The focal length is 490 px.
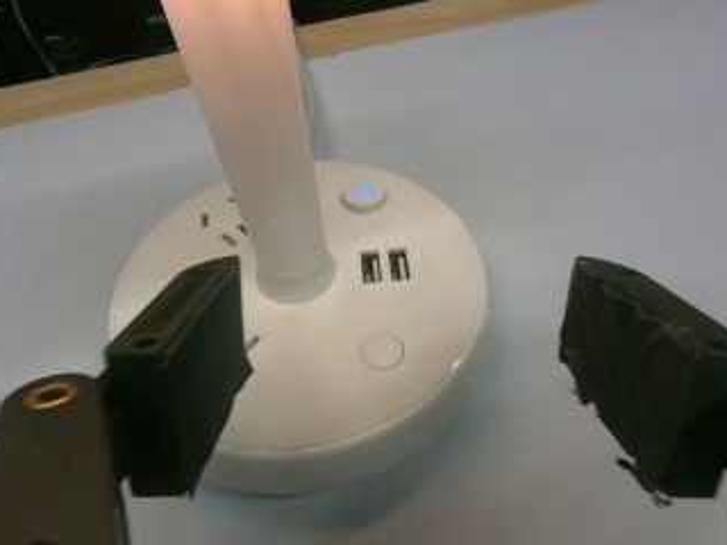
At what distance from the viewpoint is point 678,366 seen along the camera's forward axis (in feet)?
0.228

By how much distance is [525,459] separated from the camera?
142mm

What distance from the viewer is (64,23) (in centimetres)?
150.3

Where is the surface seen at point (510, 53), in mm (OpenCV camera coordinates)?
(88, -131, 295)

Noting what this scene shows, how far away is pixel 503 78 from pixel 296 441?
23.8cm

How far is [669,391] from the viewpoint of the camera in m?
0.071

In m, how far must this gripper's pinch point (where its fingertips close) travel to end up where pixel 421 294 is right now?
0.033

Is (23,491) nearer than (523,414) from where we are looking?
Yes

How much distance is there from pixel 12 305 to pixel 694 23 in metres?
0.400

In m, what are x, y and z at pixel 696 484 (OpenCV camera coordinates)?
(0.049, 0.031, 0.072)

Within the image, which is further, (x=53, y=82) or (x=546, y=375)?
(x=53, y=82)

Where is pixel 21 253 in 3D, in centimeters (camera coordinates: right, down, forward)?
(-14.6, -0.8, 20.8)

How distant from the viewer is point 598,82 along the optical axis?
0.269 meters

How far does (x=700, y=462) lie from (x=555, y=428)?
0.079 meters

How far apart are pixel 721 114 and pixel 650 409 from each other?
23.8 centimetres

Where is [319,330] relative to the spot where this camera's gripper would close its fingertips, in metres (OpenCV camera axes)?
(-0.021, 0.009, 0.025)

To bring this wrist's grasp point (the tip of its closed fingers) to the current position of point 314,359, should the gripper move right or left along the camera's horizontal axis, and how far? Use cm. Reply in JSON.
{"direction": "left", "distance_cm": 2.2}

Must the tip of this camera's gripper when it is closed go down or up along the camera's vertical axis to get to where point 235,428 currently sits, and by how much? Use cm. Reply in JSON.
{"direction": "down", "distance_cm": 3.1}

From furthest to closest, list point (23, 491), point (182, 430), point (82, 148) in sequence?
point (82, 148), point (182, 430), point (23, 491)

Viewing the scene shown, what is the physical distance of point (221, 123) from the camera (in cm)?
10.3

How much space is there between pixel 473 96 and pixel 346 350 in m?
0.188

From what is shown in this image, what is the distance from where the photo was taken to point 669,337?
7.1 cm

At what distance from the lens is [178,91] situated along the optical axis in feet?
0.953

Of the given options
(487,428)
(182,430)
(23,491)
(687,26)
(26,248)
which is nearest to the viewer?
(23,491)

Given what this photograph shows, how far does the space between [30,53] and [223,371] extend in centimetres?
185.1

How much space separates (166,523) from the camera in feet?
0.443
